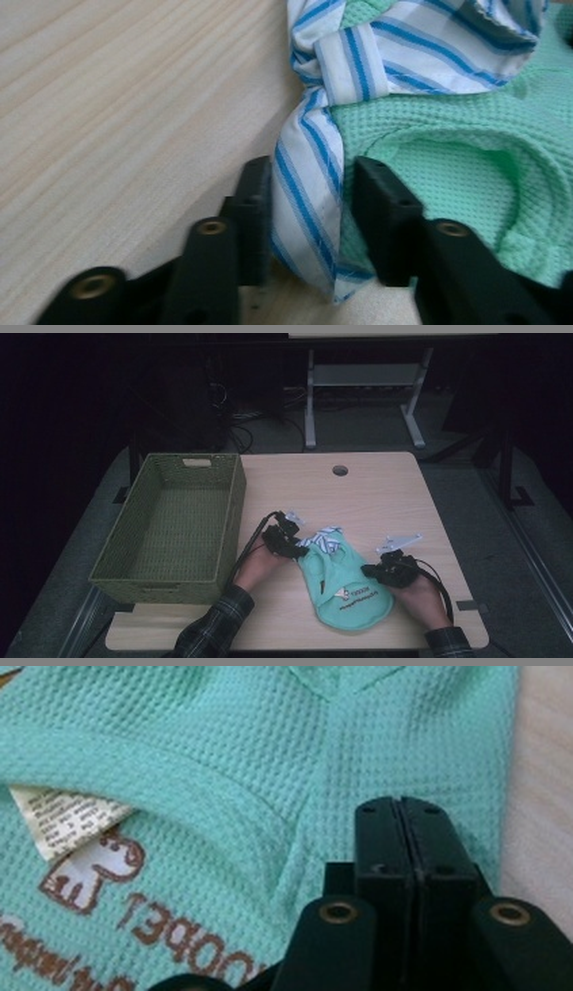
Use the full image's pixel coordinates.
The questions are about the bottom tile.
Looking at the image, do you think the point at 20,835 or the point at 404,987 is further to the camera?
the point at 20,835

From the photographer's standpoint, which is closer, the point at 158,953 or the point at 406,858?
the point at 406,858

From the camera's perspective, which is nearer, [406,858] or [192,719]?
[406,858]

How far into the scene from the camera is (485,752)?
0.097 meters

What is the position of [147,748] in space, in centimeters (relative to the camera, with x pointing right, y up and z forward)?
(-3.0, 1.8, 10.8)

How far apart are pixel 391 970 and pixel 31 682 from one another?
0.348 ft

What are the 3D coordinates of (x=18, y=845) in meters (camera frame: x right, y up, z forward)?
(-0.057, -0.004, 0.111)

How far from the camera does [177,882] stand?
10.0 centimetres

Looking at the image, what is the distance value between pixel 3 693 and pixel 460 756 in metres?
0.110

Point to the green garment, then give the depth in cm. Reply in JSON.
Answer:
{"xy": [214, 725], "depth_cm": 11.0}

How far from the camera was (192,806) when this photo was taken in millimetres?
98

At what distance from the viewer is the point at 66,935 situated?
0.335 feet

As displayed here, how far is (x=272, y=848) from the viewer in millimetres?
96

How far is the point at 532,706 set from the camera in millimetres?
119

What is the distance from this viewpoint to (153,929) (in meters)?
0.099

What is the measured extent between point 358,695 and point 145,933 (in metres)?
0.069

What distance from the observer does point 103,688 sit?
0.389ft

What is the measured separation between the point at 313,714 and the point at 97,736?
4.9cm
